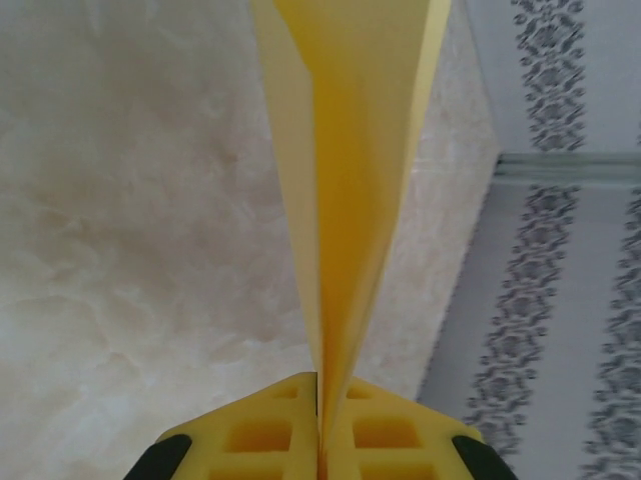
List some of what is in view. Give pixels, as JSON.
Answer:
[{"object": "folded layers", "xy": [351, 150]}]

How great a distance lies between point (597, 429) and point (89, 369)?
51.7 centimetres

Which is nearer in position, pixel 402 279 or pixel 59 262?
pixel 59 262

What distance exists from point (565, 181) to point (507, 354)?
0.968 feet

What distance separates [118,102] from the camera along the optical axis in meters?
0.170

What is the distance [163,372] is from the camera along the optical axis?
0.204 m

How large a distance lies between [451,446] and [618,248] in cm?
60.9

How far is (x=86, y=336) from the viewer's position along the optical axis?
172mm

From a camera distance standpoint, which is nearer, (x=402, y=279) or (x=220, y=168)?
(x=220, y=168)

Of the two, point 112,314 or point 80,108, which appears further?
point 112,314

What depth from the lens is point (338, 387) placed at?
0.223ft

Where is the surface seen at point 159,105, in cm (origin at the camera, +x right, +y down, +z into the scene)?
(-7.6, -6.5, 18.4)

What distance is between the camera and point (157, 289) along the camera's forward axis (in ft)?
0.642

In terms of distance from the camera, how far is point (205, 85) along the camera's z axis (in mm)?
201

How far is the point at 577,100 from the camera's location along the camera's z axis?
20.75 inches

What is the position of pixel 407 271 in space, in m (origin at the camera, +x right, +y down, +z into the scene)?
(0.090, 0.028, 0.409)

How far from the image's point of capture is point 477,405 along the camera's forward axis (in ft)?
1.676

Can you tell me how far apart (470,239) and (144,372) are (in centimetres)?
46.8
